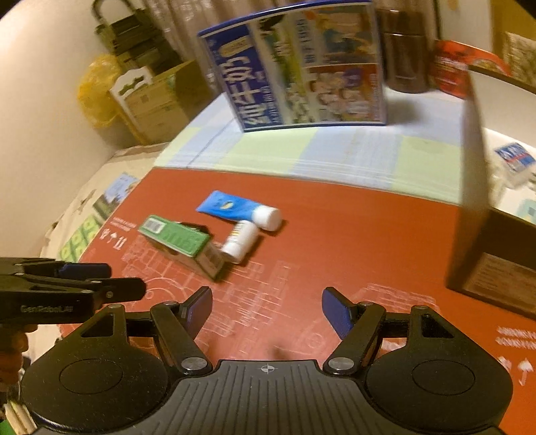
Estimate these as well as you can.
Operator: Which way should the camera turn, left or right, for the green box @ (187, 245) to leave the frame before whatever is at the centre of the current view does?
Robot: right
Operator: Which side of the photo is the green box @ (187, 245) not on, left or right?
Robot: right
